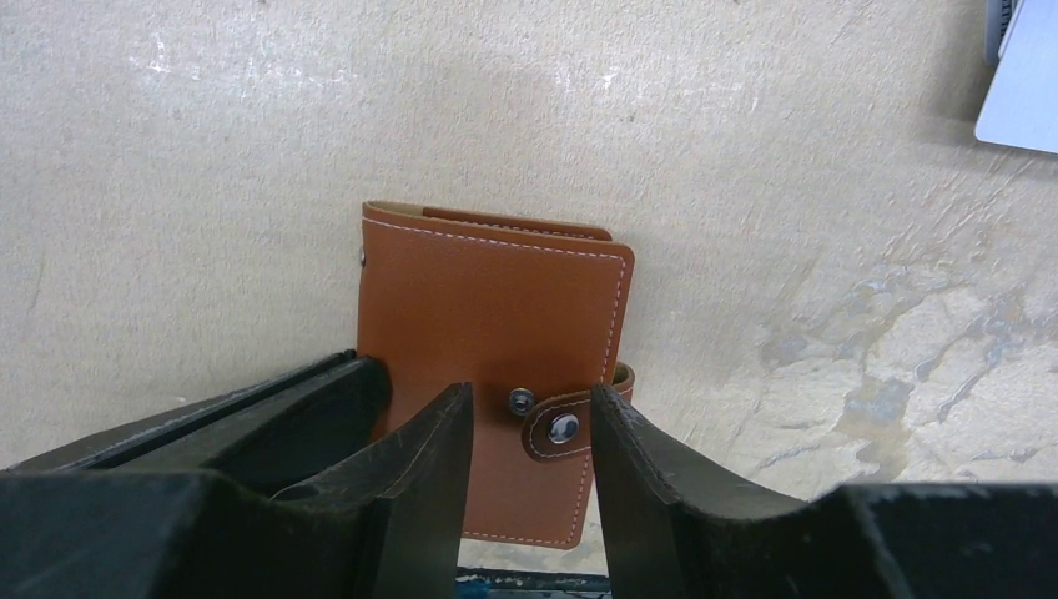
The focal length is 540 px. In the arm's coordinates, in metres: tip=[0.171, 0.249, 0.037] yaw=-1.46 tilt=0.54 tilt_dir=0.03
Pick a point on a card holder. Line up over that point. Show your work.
Card holder: pixel (494, 292)
Spot straight below the gripper: (530, 381)
Error right in the picture ~ -0.010 m
Error up in the picture ~ 0.027 m
Picture right, in the arm's axes = (cos(yaw), sin(yaw)) = (cos(-1.46), sin(-1.46)) = (0.111, -0.994)
Picture up, in the arm's axes = (-sin(yaw), cos(yaw)) = (0.994, 0.111)
Move = error right * picture right + error up * picture up = -0.010 * (0.111, -0.994) + 0.027 * (0.994, 0.111) = (0.026, 0.013) m
New position = tip + move = (0.171, 0.249) + (0.026, 0.013) = (0.197, 0.262) m
Distance to move = sqrt(0.026**2 + 0.013**2) = 0.029 m
Lined up already (within 0.02 m)? 0.029 >= 0.02, so no
